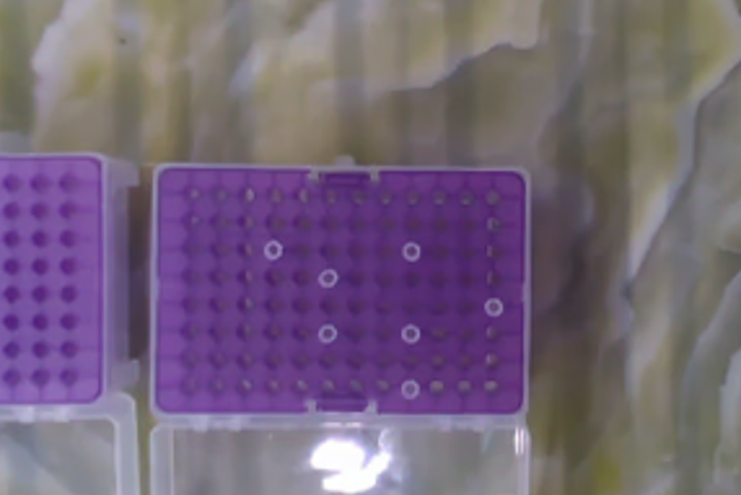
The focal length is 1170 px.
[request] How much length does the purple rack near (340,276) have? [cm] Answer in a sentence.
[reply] The longest side of the purple rack near (340,276) is approximately 11.9 cm.
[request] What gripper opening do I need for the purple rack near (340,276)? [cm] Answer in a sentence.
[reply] The purple rack near (340,276) is approximately 7.8 cm in width.
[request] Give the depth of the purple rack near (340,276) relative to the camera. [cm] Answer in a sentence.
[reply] The image puts the purple rack near (340,276) at a depth of 37.5 cm.
